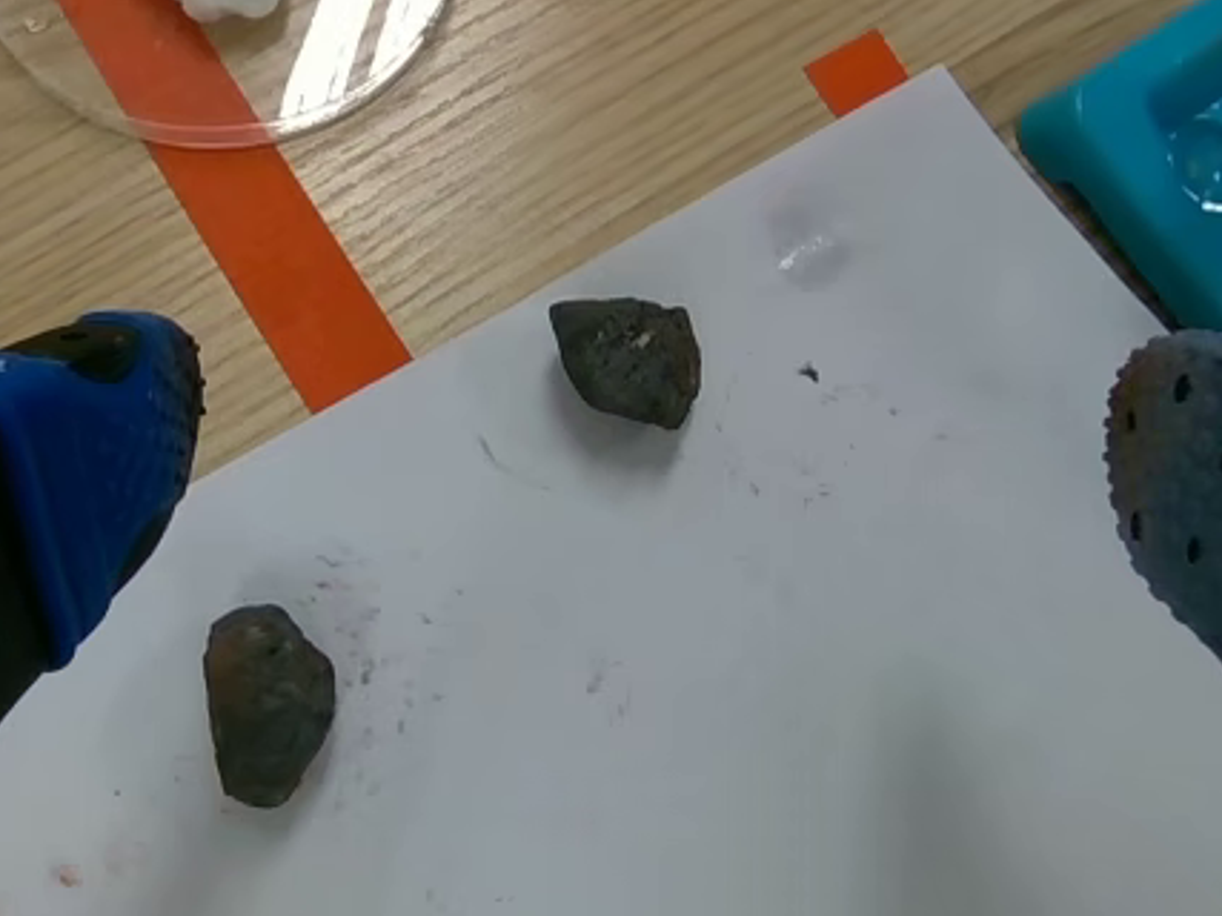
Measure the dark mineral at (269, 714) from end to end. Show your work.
True span ≈ 2.8 cm
Endpoints: (269, 605), (269, 805)
Apparent span = 805 − 605 = 200 px
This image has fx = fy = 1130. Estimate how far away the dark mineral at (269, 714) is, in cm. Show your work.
Distance = focal length × true span / apparent span = 1130 × 2.8 / 200 = 15.8 cm
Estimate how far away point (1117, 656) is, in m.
0.20
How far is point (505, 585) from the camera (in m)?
0.19
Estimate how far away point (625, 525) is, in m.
0.19
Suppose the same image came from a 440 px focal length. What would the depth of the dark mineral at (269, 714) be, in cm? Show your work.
Distance = focal length × true span / apparent span = 440 × 2.8 / 200 = 6.2 cm
